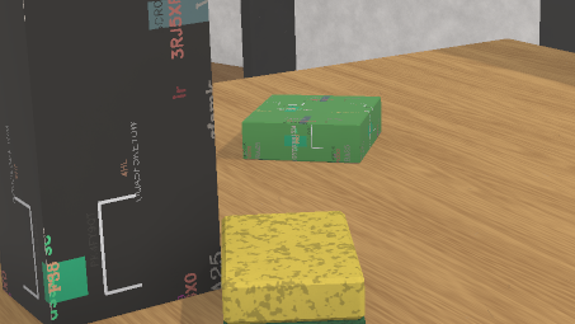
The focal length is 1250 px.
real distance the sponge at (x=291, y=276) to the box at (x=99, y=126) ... 10.9 cm.
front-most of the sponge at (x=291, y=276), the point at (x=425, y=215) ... The sponge at (x=291, y=276).
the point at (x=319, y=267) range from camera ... 56.8 cm.
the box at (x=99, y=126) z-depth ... 55.9 cm.
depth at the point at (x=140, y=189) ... 57.8 cm.
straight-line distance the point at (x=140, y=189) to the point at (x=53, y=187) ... 4.4 cm.
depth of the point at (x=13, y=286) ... 60.5 cm.
